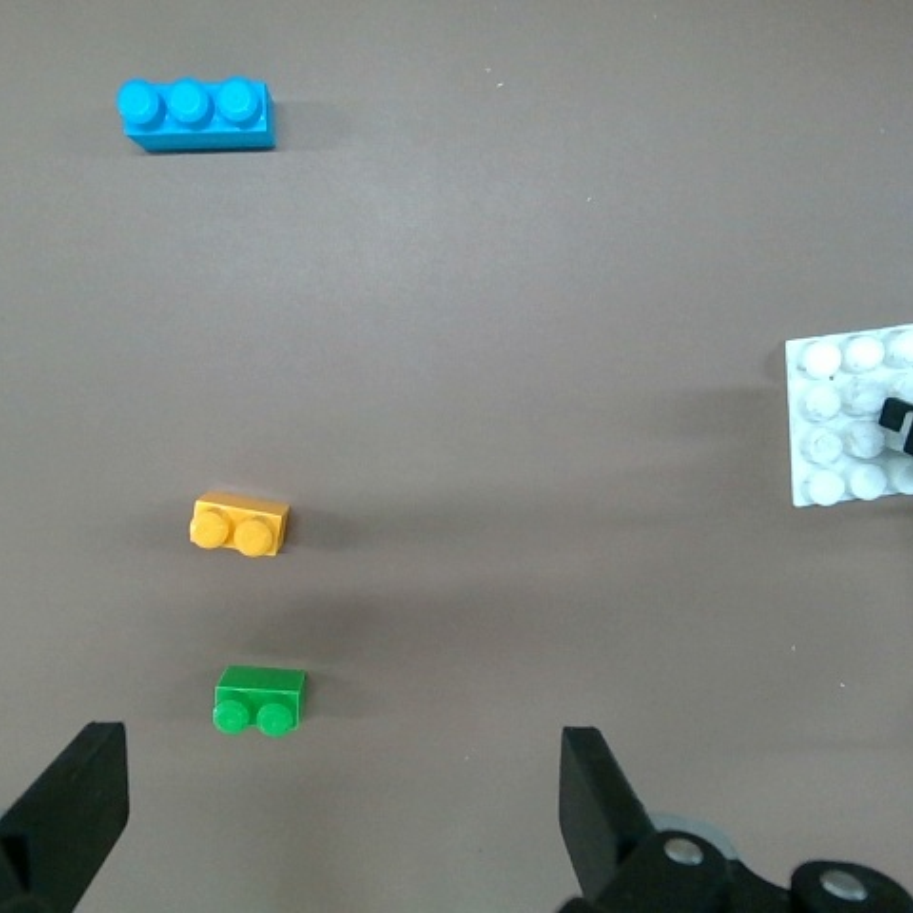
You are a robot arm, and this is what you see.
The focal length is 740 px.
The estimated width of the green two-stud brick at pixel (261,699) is 4.7 cm.
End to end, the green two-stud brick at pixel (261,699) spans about 6.7 cm.
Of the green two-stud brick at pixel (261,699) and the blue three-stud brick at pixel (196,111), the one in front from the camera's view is the blue three-stud brick.
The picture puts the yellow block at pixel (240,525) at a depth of 51.5 cm.
